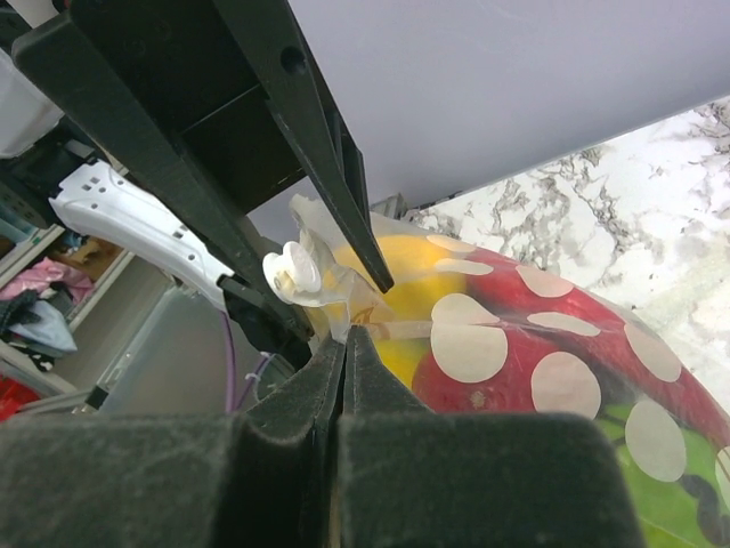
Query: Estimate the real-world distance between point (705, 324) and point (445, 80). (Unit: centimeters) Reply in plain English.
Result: The 3D distance between point (705, 324) and point (445, 80) comes to 39.0 cm.
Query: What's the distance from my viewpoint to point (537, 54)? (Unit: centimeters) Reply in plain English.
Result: The estimated depth of point (537, 54) from the camera is 50.8 cm.
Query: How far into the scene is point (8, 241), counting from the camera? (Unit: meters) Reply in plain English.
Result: Seen from the camera, point (8, 241) lies at a depth of 1.838 m.
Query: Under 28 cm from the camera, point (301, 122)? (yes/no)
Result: yes
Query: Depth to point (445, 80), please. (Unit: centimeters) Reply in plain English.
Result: The distance from the camera to point (445, 80) is 54.7 cm.
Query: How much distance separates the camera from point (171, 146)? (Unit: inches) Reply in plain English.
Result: Seen from the camera, point (171, 146) lies at a depth of 5.6 in.
